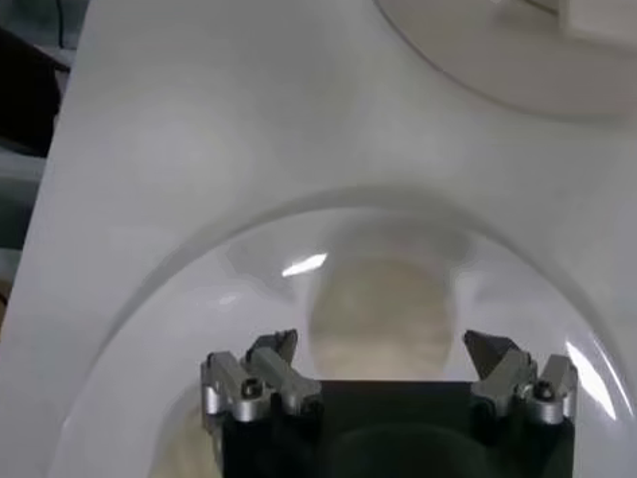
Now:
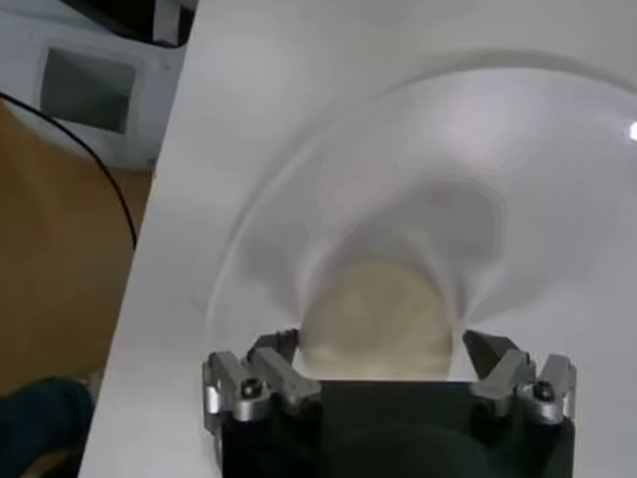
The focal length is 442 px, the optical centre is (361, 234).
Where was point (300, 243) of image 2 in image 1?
[152, 392]
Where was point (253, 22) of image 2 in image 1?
[102, 177]
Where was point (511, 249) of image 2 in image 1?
[361, 371]
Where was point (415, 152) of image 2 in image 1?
[259, 290]
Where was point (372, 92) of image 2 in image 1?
[220, 233]
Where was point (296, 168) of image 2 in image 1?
[142, 321]
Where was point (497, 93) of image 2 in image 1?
[329, 228]
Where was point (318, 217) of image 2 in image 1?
[168, 364]
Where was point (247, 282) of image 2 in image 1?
[96, 442]
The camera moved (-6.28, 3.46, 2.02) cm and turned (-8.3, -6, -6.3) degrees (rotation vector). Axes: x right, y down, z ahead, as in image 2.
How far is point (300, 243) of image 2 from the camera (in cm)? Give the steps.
In image 1: (152, 392)
Lens distortion: small
With the camera's turn undone = (152, 392) rotated by (8.3, 6, 6.3) degrees = (201, 299)
Parallax in x = 201 - 300 = -99 px
Pixels from centre = 201 - 361 = -160 px
Depth = (focal length * move right - pixels from centre * move ahead) / parallax = (442 * (-6.28) - (-160) * 2.02) / (-99) = (-2775.76 - (-323.2)) / (-99) = -2452.56 / (-99) = 24.8 cm
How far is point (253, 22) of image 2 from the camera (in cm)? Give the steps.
In image 1: (102, 177)
Lens distortion: small
With the camera's turn undone = (102, 177) rotated by (8.3, 6, 6.3) degrees = (164, 90)
Parallax in x = 164 - 253 = -89 px
Pixels from centre = 164 - 361 = -197 px
Depth = (focal length * move right - pixels from centre * move ahead) / parallax = (442 * (-6.28) - (-197) * 2.02) / (-89) = (-2775.76 - (-397.94)) / (-89) = -2377.82 / (-89) = 26.7 cm
